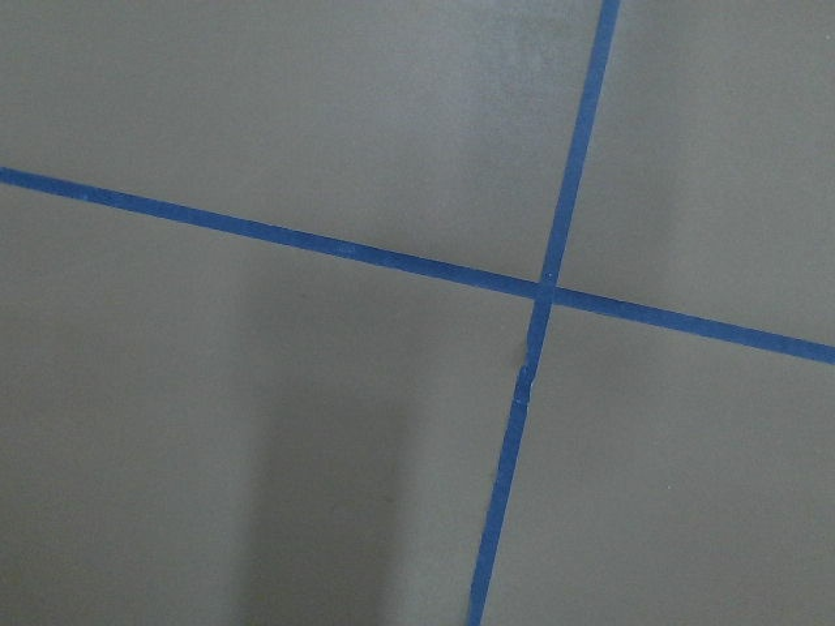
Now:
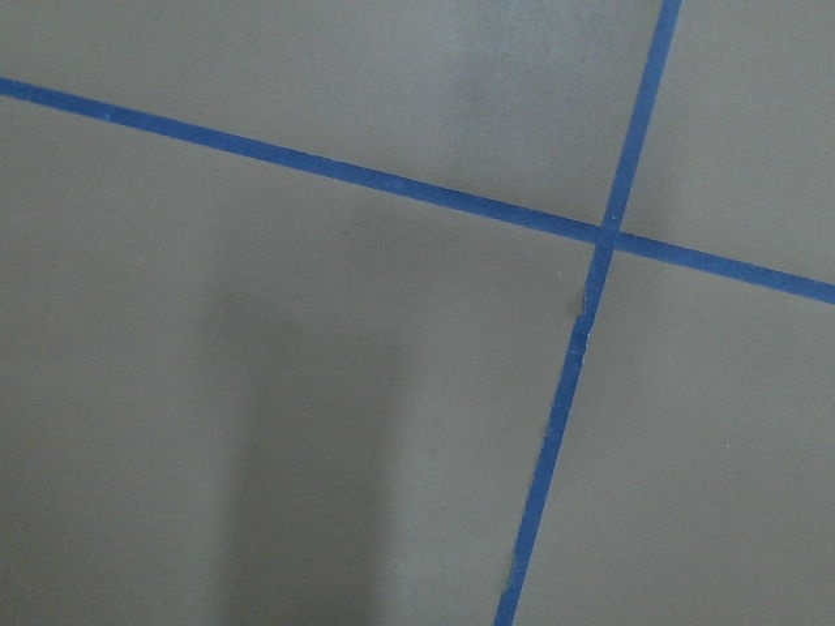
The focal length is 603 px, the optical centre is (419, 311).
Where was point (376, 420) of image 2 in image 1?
[336, 470]
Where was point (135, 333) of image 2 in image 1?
[112, 395]
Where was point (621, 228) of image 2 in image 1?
[558, 284]
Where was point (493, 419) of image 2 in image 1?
[446, 466]
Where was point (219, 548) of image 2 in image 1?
[193, 596]
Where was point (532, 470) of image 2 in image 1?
[485, 513]
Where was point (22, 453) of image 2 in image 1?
[10, 510]
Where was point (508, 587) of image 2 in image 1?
out of view
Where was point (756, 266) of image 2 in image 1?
[685, 315]
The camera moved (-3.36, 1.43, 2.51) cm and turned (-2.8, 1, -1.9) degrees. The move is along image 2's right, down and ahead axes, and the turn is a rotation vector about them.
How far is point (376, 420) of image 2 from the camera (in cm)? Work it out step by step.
In image 1: (336, 470)
Lens distortion: small
Corrected for the turn = (336, 470) rotated by (2.8, -1, 1.9) degrees = (322, 436)
Shift in x = 322 − 376 = -54 px
Pixels from centre = 322 − 419 = -97 px
Depth = (focal length × move right − pixels from centre × move ahead) / shift = (603 × (-3.36) − (-97) × 2.51) / (-54) = (-2026.08 − (-243.47)) / (-54) = -1782.61 / (-54) = 33.0 cm
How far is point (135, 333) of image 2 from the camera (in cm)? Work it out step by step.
In image 1: (112, 395)
Lens distortion: small
Corrected for the turn = (112, 395) rotated by (2.8, -1, 1.9) degrees = (98, 355)
Shift in x = 98 − 135 = -37 px
Pixels from centre = 98 − 419 = -321 px
Depth = (focal length × move right − pixels from centre × move ahead) / shift = (603 × (-3.36) − (-321) × 2.51) / (-37) = (-2026.08 − (-805.71)) / (-37) = -1220.37 / (-37) = 33.0 cm
